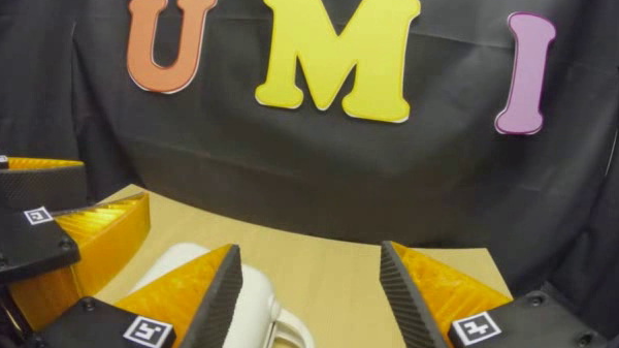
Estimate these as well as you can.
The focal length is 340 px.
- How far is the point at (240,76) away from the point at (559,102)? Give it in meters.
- 0.787 m or so.
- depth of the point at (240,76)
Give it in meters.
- That's 0.773 m.
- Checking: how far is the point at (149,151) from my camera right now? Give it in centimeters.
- Roughly 92.5 cm.
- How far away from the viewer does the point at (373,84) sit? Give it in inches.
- Somewhere near 26.9 in.
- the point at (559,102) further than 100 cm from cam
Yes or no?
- no
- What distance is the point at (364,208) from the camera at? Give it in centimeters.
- About 81.6 cm from the camera.
